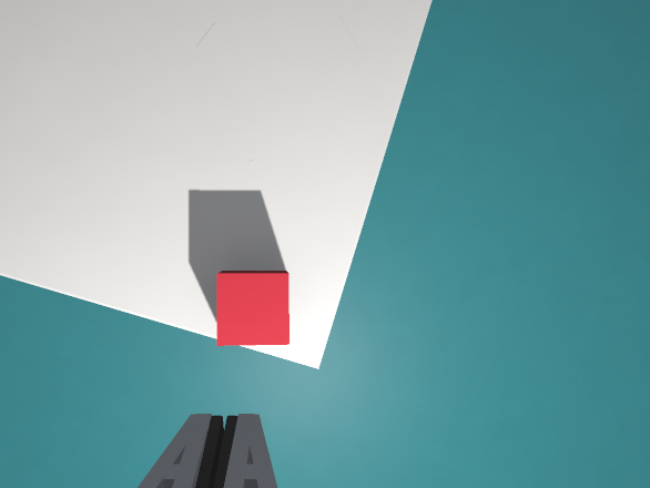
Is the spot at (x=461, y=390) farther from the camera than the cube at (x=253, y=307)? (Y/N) Y.
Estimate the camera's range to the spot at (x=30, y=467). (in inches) 48.1 inches.
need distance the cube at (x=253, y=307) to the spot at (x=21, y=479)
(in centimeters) 114.7 centimeters.
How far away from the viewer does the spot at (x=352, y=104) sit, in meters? 0.426 meters.
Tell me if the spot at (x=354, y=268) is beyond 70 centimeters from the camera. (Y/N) Y.
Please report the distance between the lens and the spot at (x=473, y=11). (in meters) 1.339 meters.
